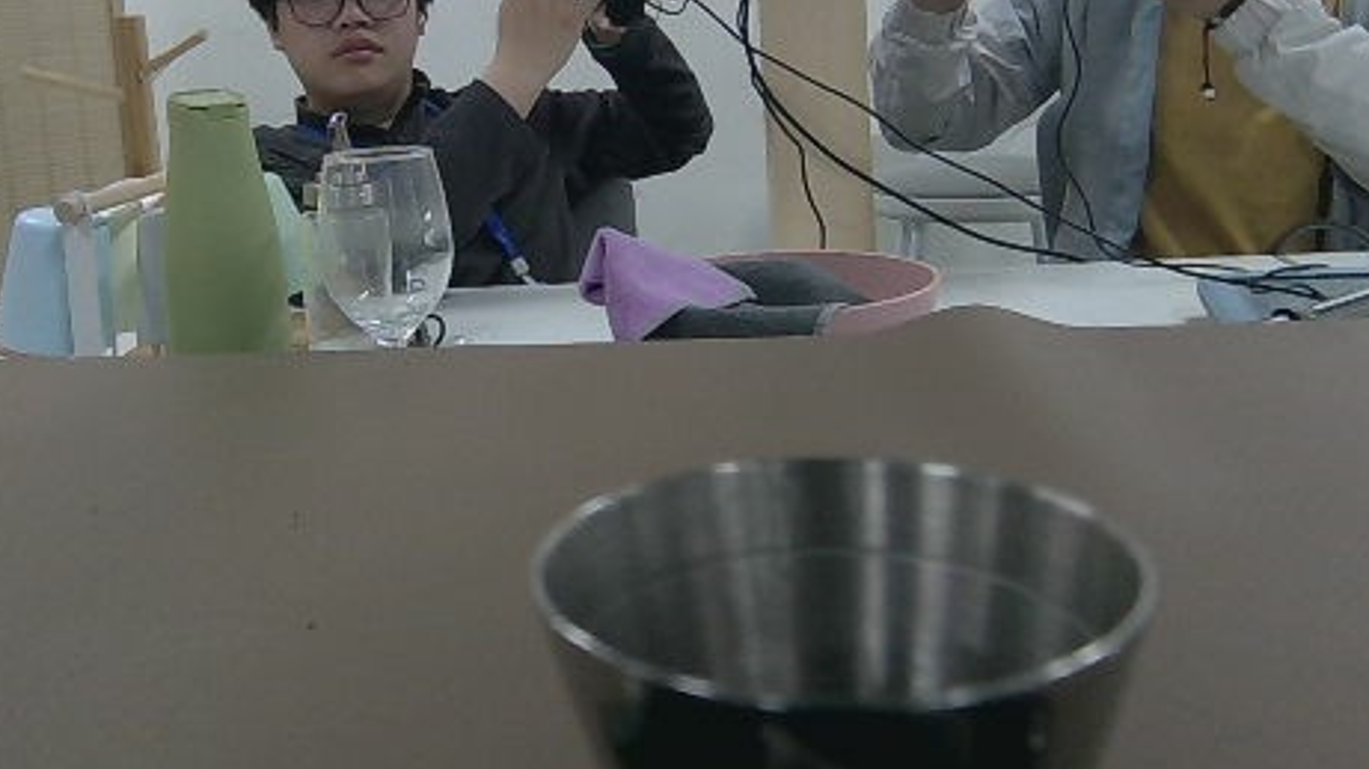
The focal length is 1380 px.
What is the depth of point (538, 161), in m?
1.519
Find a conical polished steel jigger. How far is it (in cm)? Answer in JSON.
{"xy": [841, 669], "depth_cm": 12.3}
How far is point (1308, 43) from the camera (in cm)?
120.4
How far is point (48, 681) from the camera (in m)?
0.356
